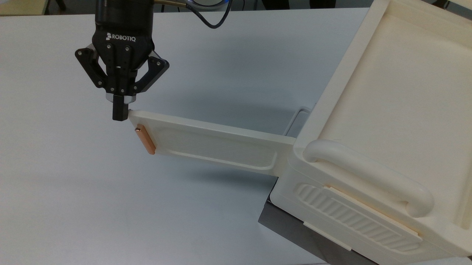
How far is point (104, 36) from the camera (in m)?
0.444
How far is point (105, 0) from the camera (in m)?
0.410
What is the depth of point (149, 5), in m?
0.433
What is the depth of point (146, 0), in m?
0.426
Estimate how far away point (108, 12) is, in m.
0.412
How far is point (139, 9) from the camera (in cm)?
42.0
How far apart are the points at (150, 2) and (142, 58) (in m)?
0.076
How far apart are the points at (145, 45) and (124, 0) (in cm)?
5.9
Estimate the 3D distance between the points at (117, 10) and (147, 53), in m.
0.064
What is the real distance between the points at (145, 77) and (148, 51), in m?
0.035
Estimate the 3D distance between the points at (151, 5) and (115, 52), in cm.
8.0
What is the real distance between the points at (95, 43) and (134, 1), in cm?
8.4
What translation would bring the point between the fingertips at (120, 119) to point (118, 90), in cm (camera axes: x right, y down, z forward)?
0.3, -4.0, -1.3
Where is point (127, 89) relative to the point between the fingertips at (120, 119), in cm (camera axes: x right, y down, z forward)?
1.9, -4.0, -2.2
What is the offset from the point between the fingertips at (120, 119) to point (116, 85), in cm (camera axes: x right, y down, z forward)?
0.3, -4.5, -2.1
